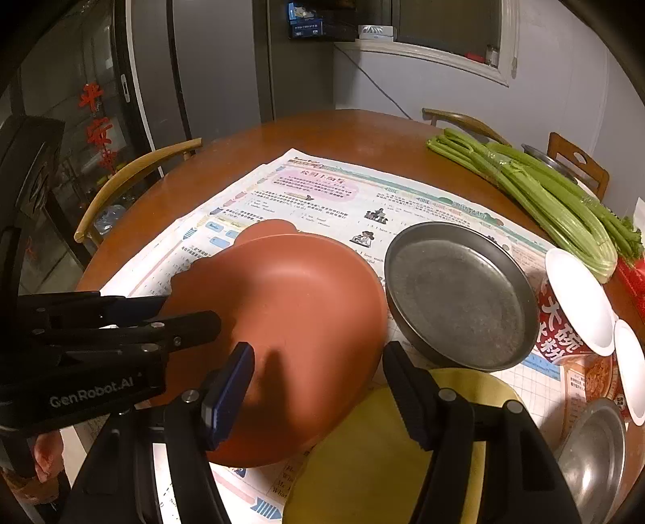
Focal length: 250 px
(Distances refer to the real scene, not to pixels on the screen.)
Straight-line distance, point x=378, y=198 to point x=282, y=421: 23.6 cm.
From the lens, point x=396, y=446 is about 9.4 cm away.
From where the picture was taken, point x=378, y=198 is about 25.9 cm away.
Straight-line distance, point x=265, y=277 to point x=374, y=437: 12.3 cm.
